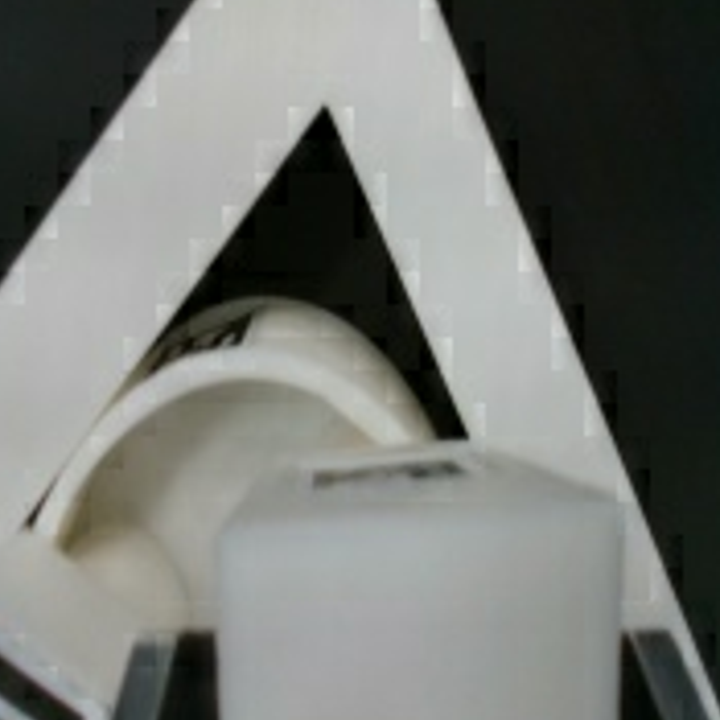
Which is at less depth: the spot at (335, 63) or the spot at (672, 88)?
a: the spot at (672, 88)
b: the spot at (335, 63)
b
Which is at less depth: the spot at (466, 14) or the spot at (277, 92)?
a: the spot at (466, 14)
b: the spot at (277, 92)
b
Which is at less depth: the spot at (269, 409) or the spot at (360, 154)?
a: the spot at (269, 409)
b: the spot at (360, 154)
b
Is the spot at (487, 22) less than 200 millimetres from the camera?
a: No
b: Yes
b
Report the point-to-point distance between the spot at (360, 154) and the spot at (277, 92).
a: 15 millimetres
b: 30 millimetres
a
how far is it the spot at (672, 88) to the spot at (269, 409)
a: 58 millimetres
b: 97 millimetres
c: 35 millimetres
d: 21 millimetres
b
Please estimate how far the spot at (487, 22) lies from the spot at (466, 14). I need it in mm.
5 millimetres.
